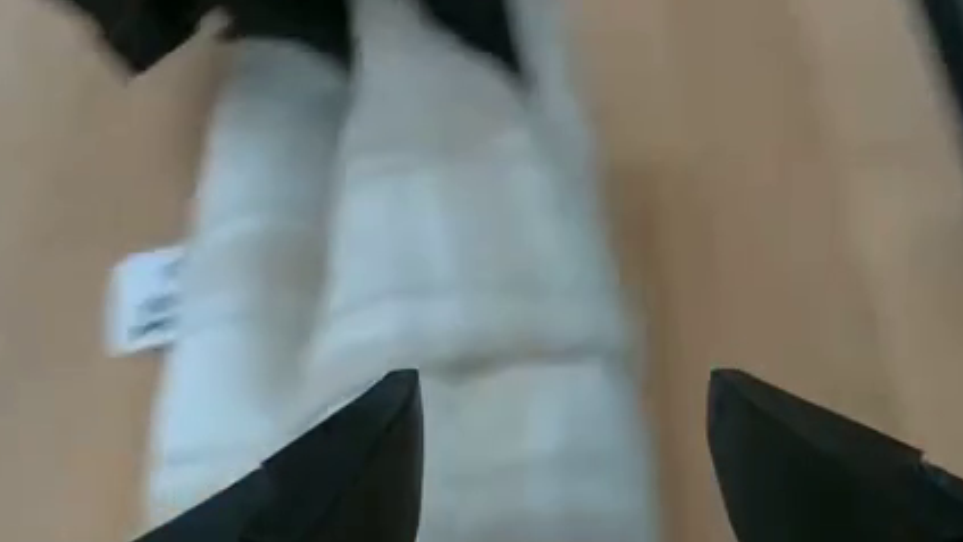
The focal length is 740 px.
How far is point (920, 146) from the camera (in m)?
0.255
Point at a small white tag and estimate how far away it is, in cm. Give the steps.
Position in the image: (144, 290)
Edges: (110, 297), (178, 303)
Span in pixels = √((178 − 110)² + (303 − 297)²) = 68 px
Real span ≈ 2.4 cm
Distance = focal length × real span ÷ span in pixels = 740 × 2.4 ÷ 68 = 26.1 cm
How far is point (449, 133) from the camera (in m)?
0.201
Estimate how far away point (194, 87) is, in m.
0.281
